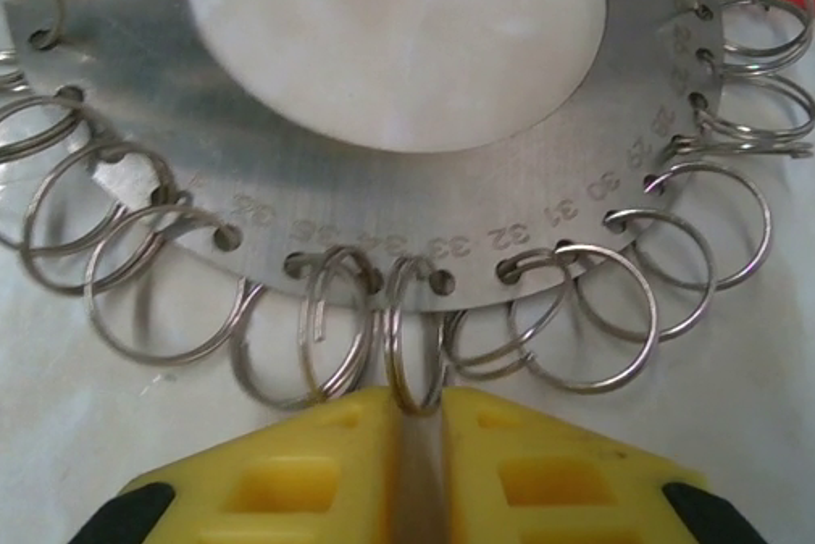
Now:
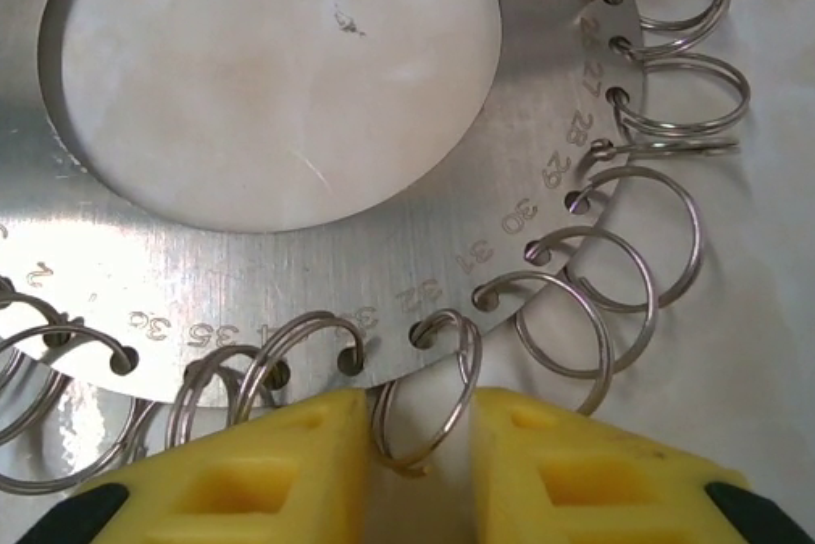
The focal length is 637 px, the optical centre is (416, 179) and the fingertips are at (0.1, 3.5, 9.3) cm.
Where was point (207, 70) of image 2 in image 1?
out of view
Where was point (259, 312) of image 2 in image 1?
[360, 219]
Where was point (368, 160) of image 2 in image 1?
[469, 100]
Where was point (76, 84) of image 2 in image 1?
out of view
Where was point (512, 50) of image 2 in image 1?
[612, 38]
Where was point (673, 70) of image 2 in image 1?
[748, 86]
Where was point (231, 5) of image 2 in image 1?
out of view
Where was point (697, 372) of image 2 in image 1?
[732, 353]
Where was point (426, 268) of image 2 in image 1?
[517, 213]
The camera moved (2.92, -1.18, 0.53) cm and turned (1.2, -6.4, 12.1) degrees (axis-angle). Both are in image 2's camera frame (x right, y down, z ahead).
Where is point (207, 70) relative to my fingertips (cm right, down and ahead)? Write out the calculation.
In image 1: out of view, so can't triangulate
Depth by eye ≈ 11.9 cm
Right of the camera = (x − centre x) × depth / focal length = (207 − 416) × 11.9 / 637 = -3.9 cm
Down from the camera = (y − centre y) × depth / focal length = (70 − 179) × 11.9 / 637 = -2.0 cm
Offset = (right, down, depth) − fingertips = (-3.9, -2.0, 11.9) − (0.1, 3.5, 9.3) = (-4.0, -5.5, 2.6) cm
Between the fingers? no
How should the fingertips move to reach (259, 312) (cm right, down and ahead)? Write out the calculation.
In image 1: (360, 219)
Lens distortion: small
Corrected for the turn = (360, 219) rotated by (-1.2, 6.4, -12.1) degrees = (442, 236)
Shift in x = 442 − 259 = 183 px
Pixels from centre = 442 − 416 = 26 px
Depth = (focal length × move right − pixels from centre × move ahead) / shift = (637 × 2.92 − 26 × 0.53) / 183 = (1860.04 − 13.78) / 183 = 1846.26 / 183 = 10.1 cm
Right of the camera = (x − centre x) × depth / focal length = (259 − 416) × 10.1 / 637 = -2.5 cm
Down from the camera = (y − centre y) × depth / focal length = (312 − 179) × 10.1 / 637 = 2.1 cm
Offset = (right, down, depth) − fingertips = (-2.5, 2.1, 10.1) − (0.1, 3.5, 9.3) = (-2.6, -1.4, 0.8) cm
Between the fingers? maybe
